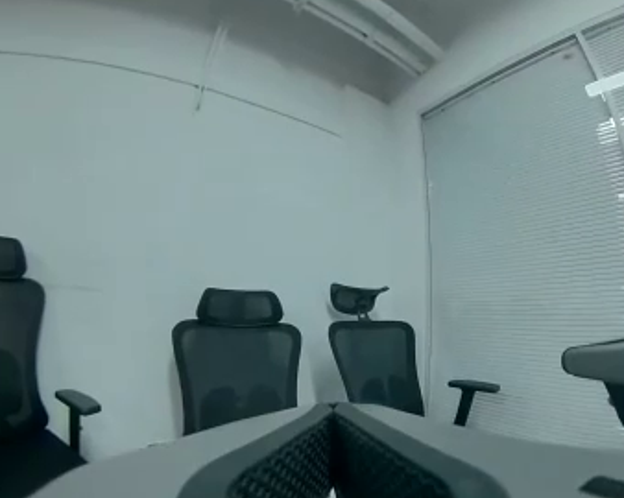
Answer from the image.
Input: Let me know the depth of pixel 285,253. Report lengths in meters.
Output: ~1.408 m
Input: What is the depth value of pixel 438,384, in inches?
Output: ~53.4 in
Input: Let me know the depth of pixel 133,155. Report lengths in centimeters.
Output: ~110.9 cm
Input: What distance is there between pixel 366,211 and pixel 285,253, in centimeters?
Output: ~62.9 cm
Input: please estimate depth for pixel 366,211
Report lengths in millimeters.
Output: ~1724 mm
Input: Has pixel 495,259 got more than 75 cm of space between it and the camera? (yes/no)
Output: yes
